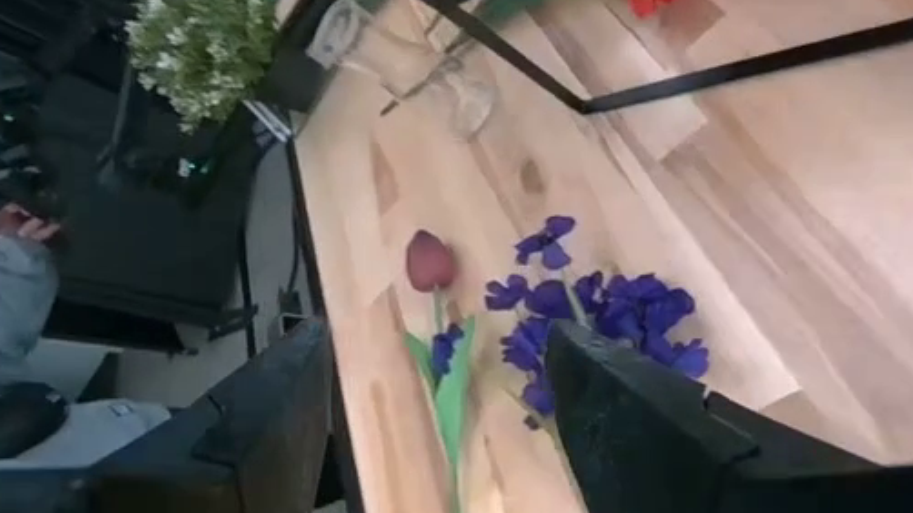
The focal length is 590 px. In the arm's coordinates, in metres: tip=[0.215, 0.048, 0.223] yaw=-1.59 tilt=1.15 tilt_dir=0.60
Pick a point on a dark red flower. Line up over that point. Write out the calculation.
Dark red flower: pixel (430, 262)
Going straight down, the gripper lands at: (876, 444)
Offset right in the image ≈ -0.233 m
Offset up in the image ≈ 0.158 m
Image right, in the arm's axes = (cos(yaw), sin(yaw)) = (cos(-1.59), sin(-1.59)) = (-0.019, -1.000)
Image up, in the arm's axes = (-sin(yaw), cos(yaw)) = (1.000, -0.019)
Move = offset right × image right + offset up × image up = -0.233 × (-0.019, -1.000) + 0.158 × (1.000, -0.019) = (0.162, 0.230) m
Target = tip + move = (0.215, 0.048) + (0.162, 0.230) = (0.377, 0.278) m
Distance to move = √(0.162² + 0.230²) = 0.281 m
Lined up before moving (within 0.02 m)? 0.281 ≥ 0.02, so no
